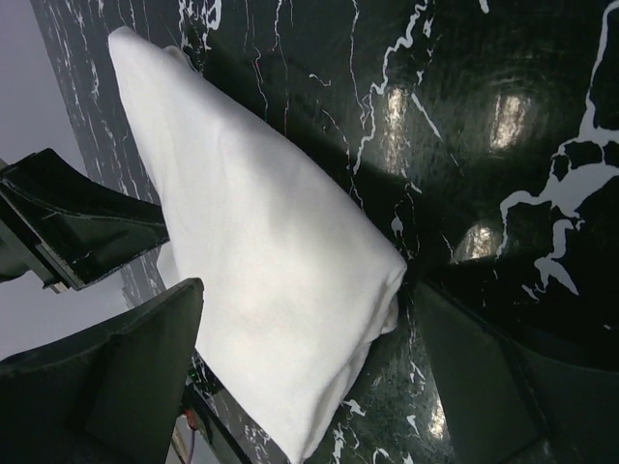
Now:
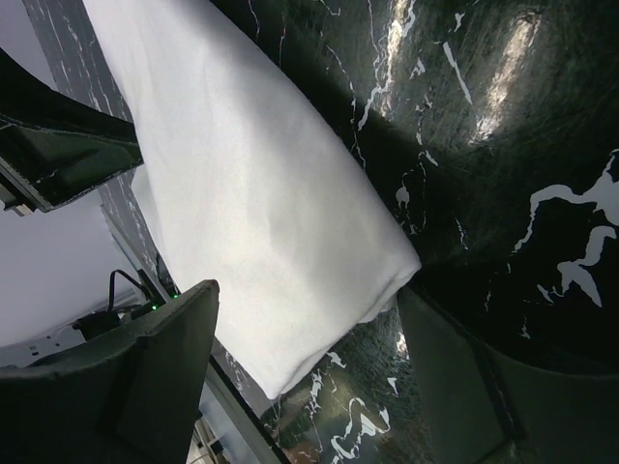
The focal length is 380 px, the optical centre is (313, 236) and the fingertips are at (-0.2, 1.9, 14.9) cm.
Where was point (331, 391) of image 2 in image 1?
[353, 448]
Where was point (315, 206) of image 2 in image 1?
[314, 232]
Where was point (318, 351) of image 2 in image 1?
[333, 380]
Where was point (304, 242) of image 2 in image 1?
[309, 269]
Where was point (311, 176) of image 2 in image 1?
[309, 208]
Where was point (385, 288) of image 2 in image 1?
[381, 295]
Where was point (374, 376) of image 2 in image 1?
[394, 418]
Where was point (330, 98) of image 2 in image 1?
[328, 151]
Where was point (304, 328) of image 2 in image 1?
[316, 358]
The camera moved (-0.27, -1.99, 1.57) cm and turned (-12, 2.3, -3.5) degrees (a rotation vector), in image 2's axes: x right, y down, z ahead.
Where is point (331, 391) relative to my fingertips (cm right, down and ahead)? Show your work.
In image 1: (353, 448)
Lens distortion: small
With the camera's turn undone = (353, 448) rotated by (12, -2.3, 3.5) degrees = (325, 354)
Shift in y = 354 - 391 = -37 px
Pixels from centre = 354 - 236 = 118 px
Depth = (focal length * move down - pixels from centre * move ahead) / shift = (380 * (-1.99) - 118 * 1.57) / (-37) = (-756.2 - 185.26) / (-37) = -941.46 / (-37) = 25.4 cm
Right of the camera = (x - centre x) * depth / focal length = (331 - 313) * 25.4 / 380 = 1.2 cm
Down from the camera = (y - centre y) * depth / focal length = (391 - 236) * 25.4 / 380 = 10.4 cm
Offset = (right, down, depth) - fingertips = (1.2, 10.4, 25.4) - (-0.2, 1.9, 14.9) = (1.4, 8.5, 10.5) cm
Between the fingers? no
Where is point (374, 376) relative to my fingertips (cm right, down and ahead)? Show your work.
In image 1: (394, 418)
Lens distortion: small
With the camera's turn undone = (394, 418) rotated by (12, -2.3, 3.5) degrees = (365, 331)
Shift in y = 331 - 376 = -45 px
Pixels from centre = 331 - 236 = 95 px
Depth = (focal length * move down - pixels from centre * move ahead) / shift = (380 * (-1.99) - 95 * 1.57) / (-45) = (-756.2 - 149.15) / (-45) = -905.35 / (-45) = 20.1 cm
Right of the camera = (x - centre x) * depth / focal length = (374 - 313) * 20.1 / 380 = 3.2 cm
Down from the camera = (y - centre y) * depth / focal length = (376 - 236) * 20.1 / 380 = 7.4 cm
Offset = (right, down, depth) - fingertips = (3.2, 7.4, 20.1) - (-0.2, 1.9, 14.9) = (3.4, 5.5, 5.2) cm
Between the fingers? no
